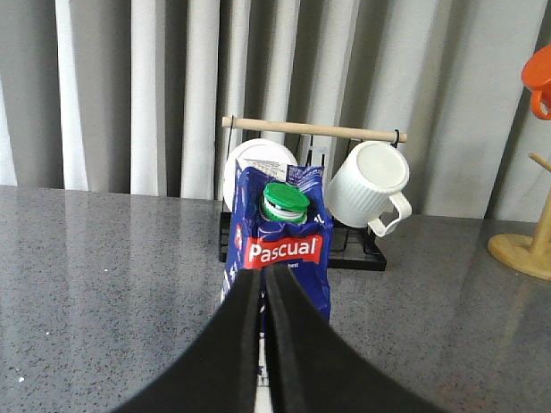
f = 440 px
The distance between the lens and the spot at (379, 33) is 27.8 in.
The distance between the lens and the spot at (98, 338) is 16.5 in.
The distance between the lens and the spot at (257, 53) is 27.1 in.
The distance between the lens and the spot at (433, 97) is 30.2 in.
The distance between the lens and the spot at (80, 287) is 19.2 in.
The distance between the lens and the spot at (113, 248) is 22.5 in.
